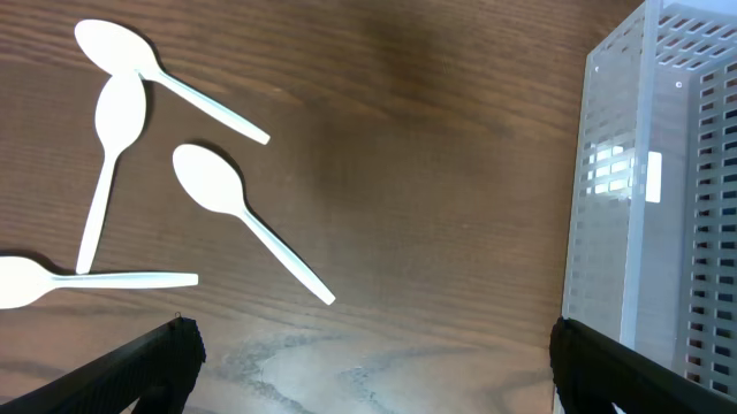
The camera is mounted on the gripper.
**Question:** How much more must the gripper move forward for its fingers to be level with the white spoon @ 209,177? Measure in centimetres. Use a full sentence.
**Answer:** Moving straight along its axis, the tool tip reaches the level of the white spoon @ 209,177 after 20.5 centimetres.

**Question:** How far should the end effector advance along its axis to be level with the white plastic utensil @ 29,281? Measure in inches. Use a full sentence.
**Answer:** To be level with the white plastic utensil @ 29,281, the gripper must still advance 6.1 inches.

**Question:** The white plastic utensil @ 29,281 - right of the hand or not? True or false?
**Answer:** False

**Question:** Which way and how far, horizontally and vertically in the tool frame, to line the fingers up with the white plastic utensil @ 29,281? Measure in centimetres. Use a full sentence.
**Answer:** The sideways and vertical offset from the gripper's axis to the white plastic utensil @ 29,281 is 25.7 centimetres to the left and 10.0 centimetres down.

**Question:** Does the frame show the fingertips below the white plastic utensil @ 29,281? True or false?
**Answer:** True.

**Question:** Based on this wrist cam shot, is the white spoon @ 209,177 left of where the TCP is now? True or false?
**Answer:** True

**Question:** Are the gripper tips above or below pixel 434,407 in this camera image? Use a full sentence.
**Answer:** The gripper tips appear above pixel 434,407 in the camera image.

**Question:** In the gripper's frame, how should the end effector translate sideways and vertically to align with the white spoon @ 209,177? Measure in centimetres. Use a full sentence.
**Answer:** To center the white spoon @ 209,177 on the tool axis, the gripper moves 12.9 centimetres to the left and 3.6 centimetres down.

